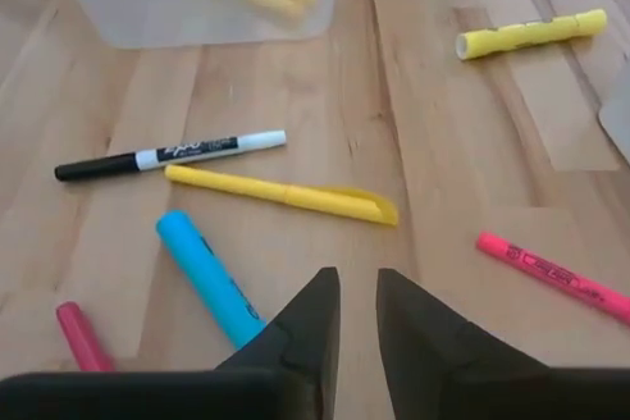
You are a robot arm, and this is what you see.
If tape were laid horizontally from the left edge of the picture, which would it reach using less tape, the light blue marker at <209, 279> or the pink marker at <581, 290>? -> the light blue marker
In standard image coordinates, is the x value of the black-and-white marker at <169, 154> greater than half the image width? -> no
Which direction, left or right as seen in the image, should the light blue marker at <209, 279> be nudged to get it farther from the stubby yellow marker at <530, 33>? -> left
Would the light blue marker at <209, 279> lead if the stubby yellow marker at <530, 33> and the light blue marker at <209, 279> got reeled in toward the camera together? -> yes
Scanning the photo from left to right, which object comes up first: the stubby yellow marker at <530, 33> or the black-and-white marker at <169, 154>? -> the black-and-white marker
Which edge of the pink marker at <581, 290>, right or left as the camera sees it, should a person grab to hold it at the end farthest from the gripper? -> right
